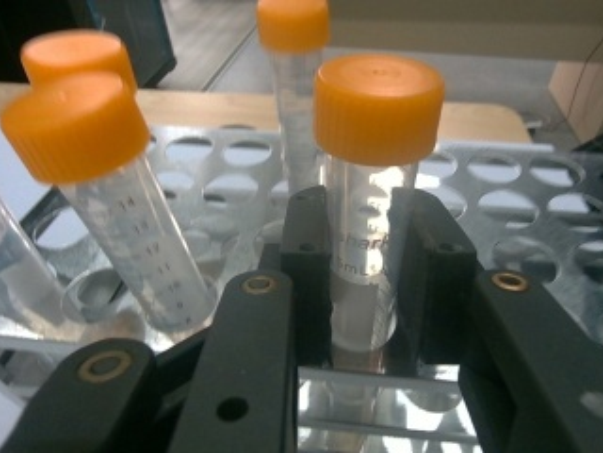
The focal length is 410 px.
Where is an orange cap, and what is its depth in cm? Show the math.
Pixel: (74, 127)
Endpoints: (19, 156), (132, 99)
Span in the image = √((132 - 19)² + (156 - 99)²) = 127 px
Physical span ≈ 1.9 cm
Distance = focal length × physical span / span in the image = 410 × 1.9 / 127 = 6.1 cm
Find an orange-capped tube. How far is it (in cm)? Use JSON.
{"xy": [66, 51], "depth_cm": 8.8}
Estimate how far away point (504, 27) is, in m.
1.25
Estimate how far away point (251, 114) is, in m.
0.37
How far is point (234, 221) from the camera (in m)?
0.12
